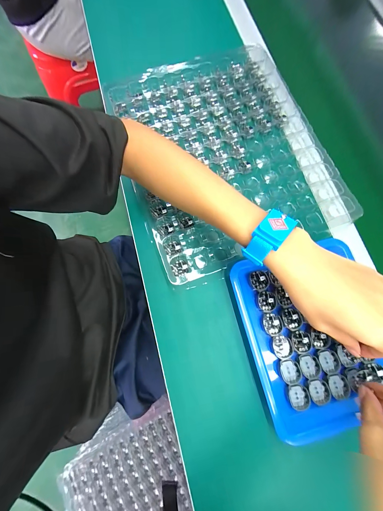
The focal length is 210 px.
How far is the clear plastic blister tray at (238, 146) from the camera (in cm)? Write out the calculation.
Edges: (157, 67), (224, 269)
Physical span: about 34.4 cm
Span in pixels = sqrt((224 - 157)^2 + (269 - 67)^2) = 213 px
Depth = focal length * physical span / span in pixels = 210 * 34.4 / 213 = 33.9 cm
